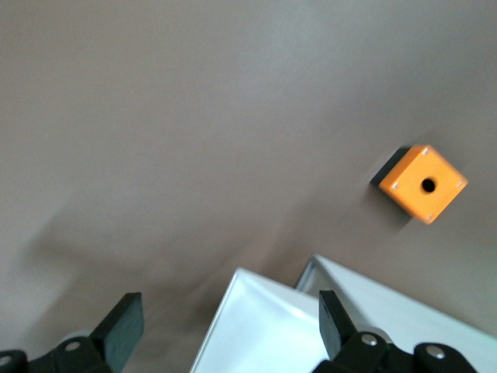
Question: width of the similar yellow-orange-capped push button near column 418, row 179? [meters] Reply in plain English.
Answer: Width-wise, the similar yellow-orange-capped push button near column 418, row 179 comes in at 0.099 meters.

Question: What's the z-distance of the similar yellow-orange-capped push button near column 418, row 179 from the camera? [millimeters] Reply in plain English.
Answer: The distance from the camera to the similar yellow-orange-capped push button near column 418, row 179 is 391 millimeters.

